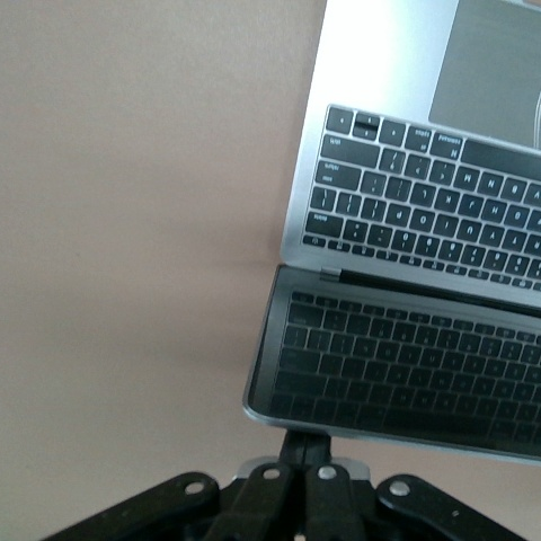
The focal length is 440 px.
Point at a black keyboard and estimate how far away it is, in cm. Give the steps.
Position in the image: (405, 194)
Endpoints: (473, 277), (501, 147)
Apparent span = √((501 − 473)² + (277 − 147)²) = 133 px
Actual span ≈ 9.9 cm
Depth = focal length × actual span / apparent span = 440 × 9.9 / 133 = 32.8 cm
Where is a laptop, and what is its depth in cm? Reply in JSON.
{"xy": [495, 174], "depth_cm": 31.9}
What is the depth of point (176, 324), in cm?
34.5
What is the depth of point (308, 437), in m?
0.141
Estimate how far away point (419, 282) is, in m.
0.342
